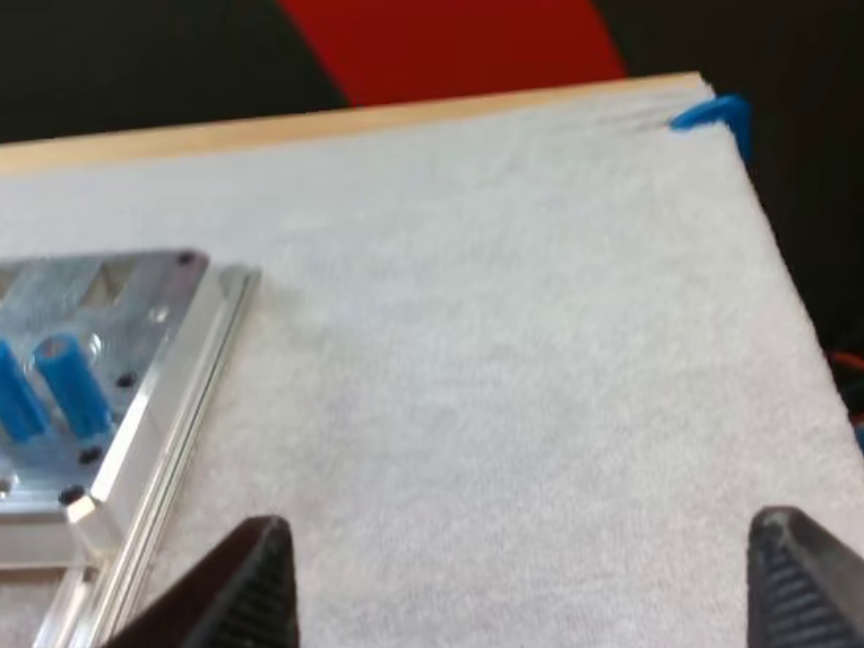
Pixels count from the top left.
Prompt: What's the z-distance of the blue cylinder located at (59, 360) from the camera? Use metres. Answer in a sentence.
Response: The blue cylinder located at (59, 360) has a depth from the camera of 0.406 m.

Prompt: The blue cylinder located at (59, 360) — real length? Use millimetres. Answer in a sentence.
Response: In the real world, the longest dimension of the blue cylinder located at (59, 360) is about 49 mm.

